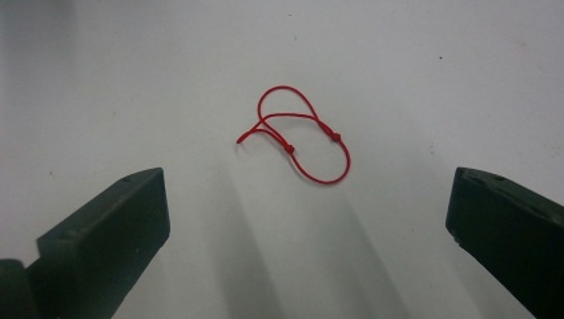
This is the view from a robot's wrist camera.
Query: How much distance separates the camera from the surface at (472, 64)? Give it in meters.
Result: 0.172 meters or so.
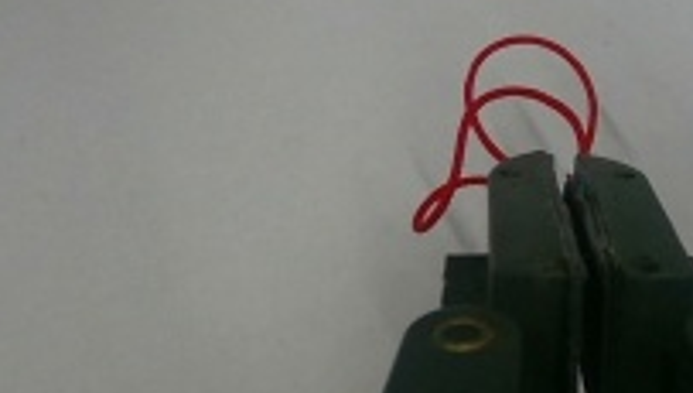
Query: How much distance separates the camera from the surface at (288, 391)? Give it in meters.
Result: 0.130 meters or so.
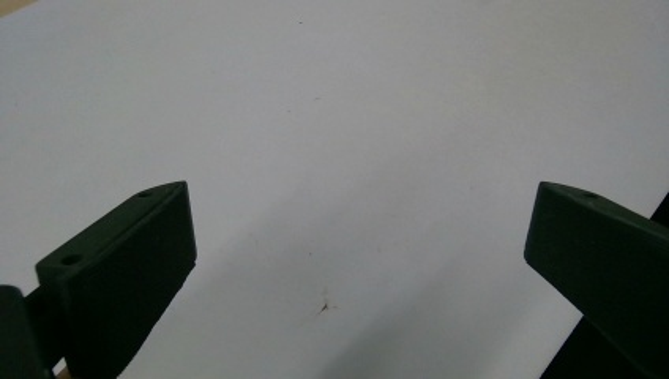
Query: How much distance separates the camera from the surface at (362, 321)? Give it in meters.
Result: 0.159 meters or so.
